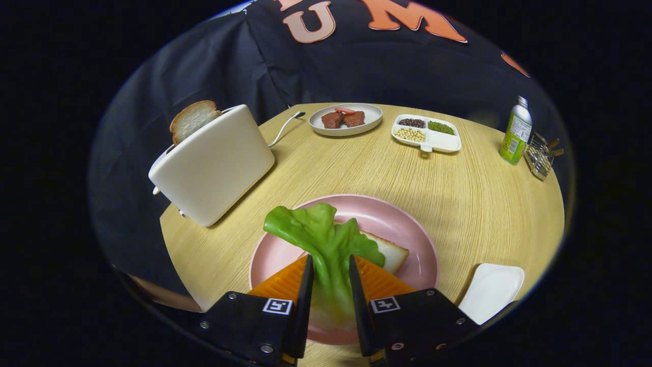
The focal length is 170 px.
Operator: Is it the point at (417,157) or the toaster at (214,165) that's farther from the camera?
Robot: The point at (417,157).
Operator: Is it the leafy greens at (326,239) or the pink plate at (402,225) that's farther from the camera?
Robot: The pink plate.
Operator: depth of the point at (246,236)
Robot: Approx. 23.0 cm.
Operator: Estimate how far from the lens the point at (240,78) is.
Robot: Approx. 62.7 cm.
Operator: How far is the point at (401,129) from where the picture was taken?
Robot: Approx. 33.0 cm.
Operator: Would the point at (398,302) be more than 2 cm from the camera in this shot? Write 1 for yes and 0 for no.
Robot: 1
